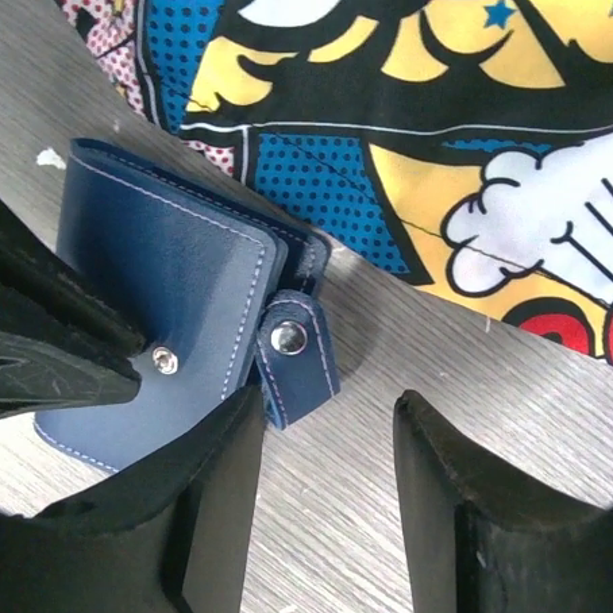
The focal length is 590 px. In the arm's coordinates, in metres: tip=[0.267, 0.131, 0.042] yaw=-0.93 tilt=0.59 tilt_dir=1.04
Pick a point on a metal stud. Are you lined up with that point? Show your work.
Metal stud: at (289, 335)
Spot straight below the gripper: (352, 354)
Error right in the picture: about -0.013 m
Error up in the picture: about 0.012 m
Picture right, in the arm's axes = (cos(yaw), sin(yaw)) = (cos(-0.93), sin(-0.93)) = (0.598, -0.802)
Picture up, in the arm's axes = (-sin(yaw), cos(yaw)) = (0.802, 0.598)
Move = error right * picture right + error up * picture up = -0.013 * (0.598, -0.802) + 0.012 * (0.802, 0.598) = (0.002, 0.018) m
Goal = tip + move = (0.267, 0.131) + (0.002, 0.018) = (0.269, 0.149) m
Length of the move = sqrt(0.002^2 + 0.018^2) = 0.018 m
Lined up (within 0.02 m)? 0.018 < 0.02, so yes
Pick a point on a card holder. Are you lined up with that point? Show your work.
Card holder: at (205, 268)
Spot straight below the gripper: (352, 354)
Error right in the picture: about -0.036 m
Error up in the picture: about 0.031 m
Picture right, in the arm's axes = (cos(yaw), sin(yaw)) = (cos(-0.93), sin(-0.93)) = (0.598, -0.802)
Picture up, in the arm's axes = (-sin(yaw), cos(yaw)) = (0.802, 0.598)
Move = error right * picture right + error up * picture up = -0.036 * (0.598, -0.802) + 0.031 * (0.802, 0.598) = (0.003, 0.047) m
Goal = tip + move = (0.267, 0.131) + (0.003, 0.047) = (0.270, 0.178) m
Length of the move = sqrt(0.003^2 + 0.047^2) = 0.047 m
Lined up (within 0.02 m)? 0.047 >= 0.02, so no
